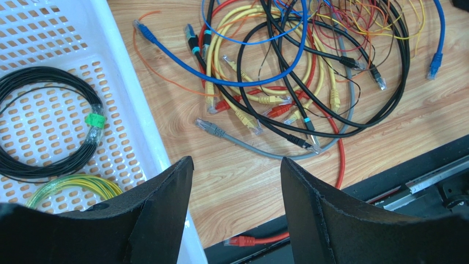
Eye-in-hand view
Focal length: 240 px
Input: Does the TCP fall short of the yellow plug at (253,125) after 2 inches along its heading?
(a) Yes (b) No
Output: a
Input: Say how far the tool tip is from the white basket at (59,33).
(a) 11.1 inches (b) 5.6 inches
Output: a
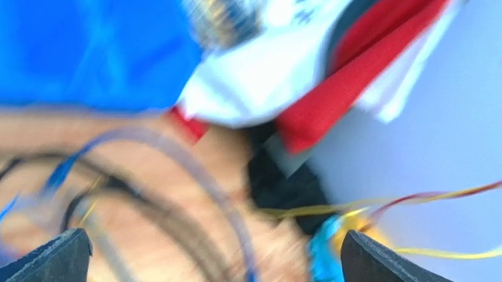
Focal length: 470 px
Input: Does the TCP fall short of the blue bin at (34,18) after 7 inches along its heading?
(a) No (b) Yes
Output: b
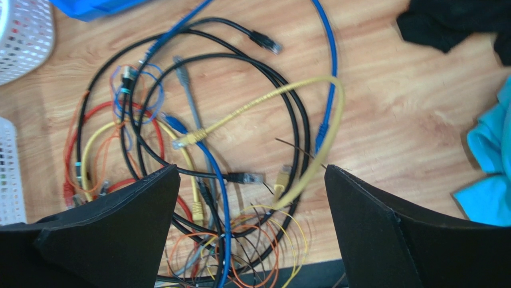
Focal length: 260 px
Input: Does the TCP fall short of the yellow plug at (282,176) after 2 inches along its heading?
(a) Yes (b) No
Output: a
